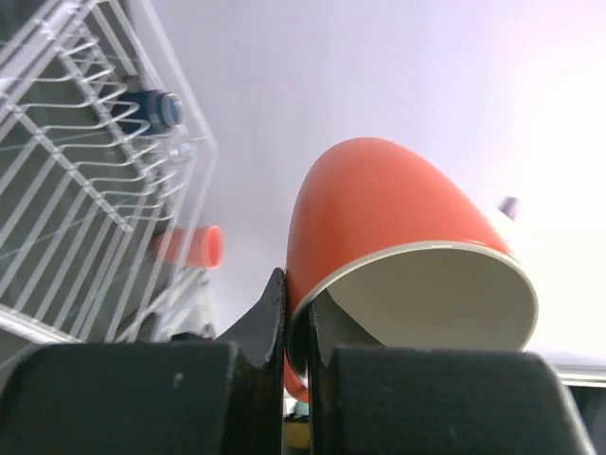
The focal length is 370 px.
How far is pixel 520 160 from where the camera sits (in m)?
0.659

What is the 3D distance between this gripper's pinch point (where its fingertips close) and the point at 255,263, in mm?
693

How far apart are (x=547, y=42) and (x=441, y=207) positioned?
0.658m

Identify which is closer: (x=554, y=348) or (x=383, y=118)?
(x=383, y=118)

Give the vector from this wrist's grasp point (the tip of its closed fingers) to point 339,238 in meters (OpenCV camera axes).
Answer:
(0.014, -0.016, -0.042)

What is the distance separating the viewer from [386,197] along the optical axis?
0.114 meters

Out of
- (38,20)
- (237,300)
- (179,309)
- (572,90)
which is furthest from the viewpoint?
(237,300)

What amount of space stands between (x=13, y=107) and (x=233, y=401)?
0.516 m

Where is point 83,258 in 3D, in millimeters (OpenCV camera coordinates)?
(-303, 40, 508)

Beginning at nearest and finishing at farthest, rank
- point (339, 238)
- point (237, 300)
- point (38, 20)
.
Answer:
point (339, 238)
point (38, 20)
point (237, 300)

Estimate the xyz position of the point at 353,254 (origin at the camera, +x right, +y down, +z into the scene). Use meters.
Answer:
(0.013, 0.007, 0.100)

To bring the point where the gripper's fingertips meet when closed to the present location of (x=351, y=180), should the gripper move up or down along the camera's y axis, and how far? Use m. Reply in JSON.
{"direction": "up", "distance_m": 0.035}

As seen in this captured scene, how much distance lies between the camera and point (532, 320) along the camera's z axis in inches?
4.68

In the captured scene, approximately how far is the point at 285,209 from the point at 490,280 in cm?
64.9

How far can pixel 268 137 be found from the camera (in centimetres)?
71.8

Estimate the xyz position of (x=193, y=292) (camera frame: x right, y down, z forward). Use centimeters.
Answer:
(-24.4, 13.9, 82.1)

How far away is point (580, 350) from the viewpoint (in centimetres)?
78.4

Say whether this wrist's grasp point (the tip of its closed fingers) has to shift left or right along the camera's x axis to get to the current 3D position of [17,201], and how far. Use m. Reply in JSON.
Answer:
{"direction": "left", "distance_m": 0.318}

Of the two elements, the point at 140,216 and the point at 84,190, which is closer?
the point at 84,190

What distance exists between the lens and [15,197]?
1.347ft

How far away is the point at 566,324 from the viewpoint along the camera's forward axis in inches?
30.23

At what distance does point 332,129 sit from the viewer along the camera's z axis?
2.273 feet

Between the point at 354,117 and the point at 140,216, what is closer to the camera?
the point at 140,216

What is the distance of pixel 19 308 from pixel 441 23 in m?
0.717

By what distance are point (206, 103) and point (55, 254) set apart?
0.390 m

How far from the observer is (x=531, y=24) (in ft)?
1.906

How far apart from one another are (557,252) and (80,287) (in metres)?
0.826
